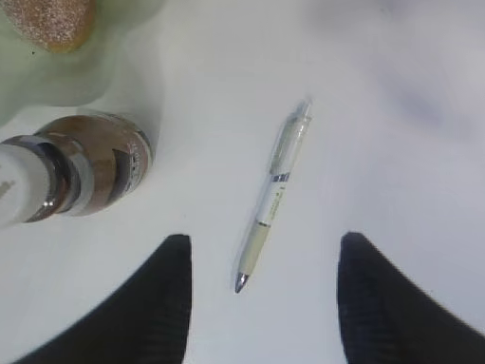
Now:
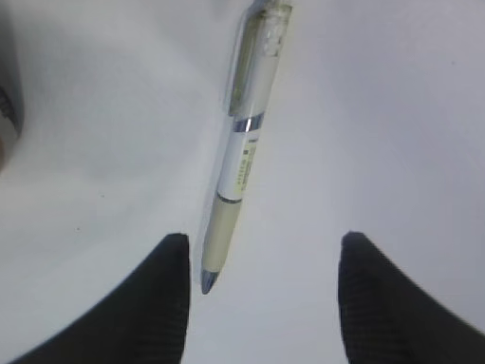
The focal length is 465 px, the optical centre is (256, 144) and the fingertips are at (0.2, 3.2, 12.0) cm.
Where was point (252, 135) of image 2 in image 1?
[282, 184]
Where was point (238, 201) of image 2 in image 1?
[268, 226]
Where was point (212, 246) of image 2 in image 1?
[247, 255]
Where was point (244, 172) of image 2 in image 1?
[274, 207]
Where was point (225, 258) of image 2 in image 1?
[255, 264]
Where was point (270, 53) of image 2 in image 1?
[297, 140]
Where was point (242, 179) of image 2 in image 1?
[273, 211]
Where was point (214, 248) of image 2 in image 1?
[248, 257]
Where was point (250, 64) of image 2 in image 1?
[284, 145]
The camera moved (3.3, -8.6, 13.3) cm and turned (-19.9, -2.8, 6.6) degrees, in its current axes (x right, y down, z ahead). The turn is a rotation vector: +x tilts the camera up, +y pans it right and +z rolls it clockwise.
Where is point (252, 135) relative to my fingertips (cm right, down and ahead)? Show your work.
Same point in image 1: (282, 184)
Lens distortion: small
Without the rotation = (282, 184) rotated by (19.9, 2.8, -6.6) degrees = (301, 15)
Parallax in y = 15 - 135 = -120 px
Pixels from centre = 15 - 144 = -129 px
Depth = (focal length * move down - pixels from centre * move ahead) / parallax = (465 * (-8.6) - (-129) * 13.3) / (-120) = (-3999 - (-1715.7)) / (-120) = -2283.3 / (-120) = 19.0 cm
Right of the camera = (x - centre x) * depth / focal length = (252 - 256) * 19.0 / 465 = -0.2 cm
Down from the camera = (y - centre y) * depth / focal length = (135 - 144) * 19.0 / 465 = -0.4 cm
From the fingertips = (right, down, depth) - fingertips = (-0.2, -0.4, 19.0) - (0.2, 3.2, 12.0) = (-0.4, -3.6, 7.0) cm
Is that point where the fingertips would close? no
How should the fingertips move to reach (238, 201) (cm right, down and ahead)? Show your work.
Same point in image 1: (268, 226)
Lens distortion: small
Without the rotation = (268, 226) rotated by (19.9, 2.8, -6.6) degrees = (291, 60)
Parallax in y = 60 - 201 = -141 px
Pixels from centre = 60 - 144 = -84 px
Depth = (focal length * move down - pixels from centre * move ahead) / parallax = (465 * (-8.6) - (-84) * 13.3) / (-141) = (-3999 - (-1117.2)) / (-141) = -2881.8 / (-141) = 20.4 cm
Right of the camera = (x - centre x) * depth / focal length = (238 - 256) * 20.4 / 465 = -0.8 cm
Down from the camera = (y - centre y) * depth / focal length = (201 - 144) * 20.4 / 465 = 2.5 cm
From the fingertips = (right, down, depth) - fingertips = (-0.8, 2.5, 20.4) - (0.2, 3.2, 12.0) = (-1.0, -0.7, 8.4) cm
Is that point where the fingertips would close? no
